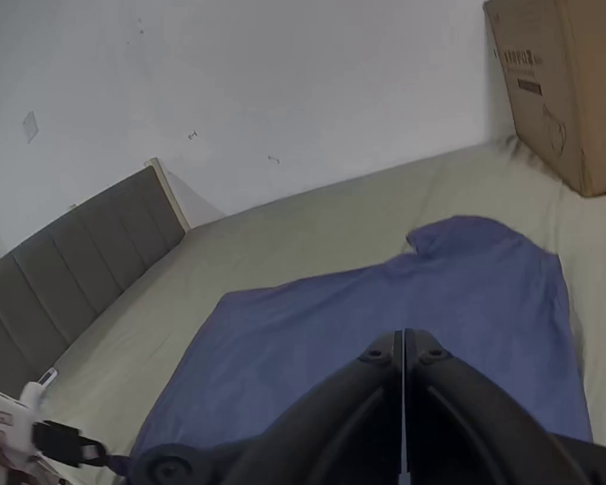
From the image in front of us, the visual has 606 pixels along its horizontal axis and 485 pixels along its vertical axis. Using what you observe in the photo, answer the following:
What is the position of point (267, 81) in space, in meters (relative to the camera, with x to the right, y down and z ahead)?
(-0.163, -0.599, 1.192)

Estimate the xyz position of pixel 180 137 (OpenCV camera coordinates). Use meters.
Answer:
(-0.573, -0.442, 1.433)

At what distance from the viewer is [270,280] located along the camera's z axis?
0.784 meters

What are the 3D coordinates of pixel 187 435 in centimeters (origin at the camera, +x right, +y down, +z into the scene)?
(-18.8, 28.5, 44.7)

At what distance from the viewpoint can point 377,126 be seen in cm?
114.5

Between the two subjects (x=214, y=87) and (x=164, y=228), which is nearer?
(x=214, y=87)

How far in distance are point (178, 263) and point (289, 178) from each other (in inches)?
21.66

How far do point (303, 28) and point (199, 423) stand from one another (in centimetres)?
119.1

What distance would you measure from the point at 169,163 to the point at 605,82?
1.643 meters

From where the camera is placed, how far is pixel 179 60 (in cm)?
125.8

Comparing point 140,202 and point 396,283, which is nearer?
point 396,283

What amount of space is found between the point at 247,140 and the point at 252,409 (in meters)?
1.106

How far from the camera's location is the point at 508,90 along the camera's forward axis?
891mm

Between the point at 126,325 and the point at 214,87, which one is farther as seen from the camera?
the point at 214,87

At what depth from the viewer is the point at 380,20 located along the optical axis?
37.64 inches

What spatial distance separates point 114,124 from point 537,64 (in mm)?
1808

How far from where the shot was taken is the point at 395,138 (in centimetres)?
114.6

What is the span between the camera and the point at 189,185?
5.059ft

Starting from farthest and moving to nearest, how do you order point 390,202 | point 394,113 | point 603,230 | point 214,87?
point 214,87, point 394,113, point 390,202, point 603,230

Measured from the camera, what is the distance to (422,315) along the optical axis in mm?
448

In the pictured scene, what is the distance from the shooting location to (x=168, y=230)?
1.502 m

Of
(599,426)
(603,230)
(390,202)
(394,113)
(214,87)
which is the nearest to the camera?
(599,426)

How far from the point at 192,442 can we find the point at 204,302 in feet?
1.407
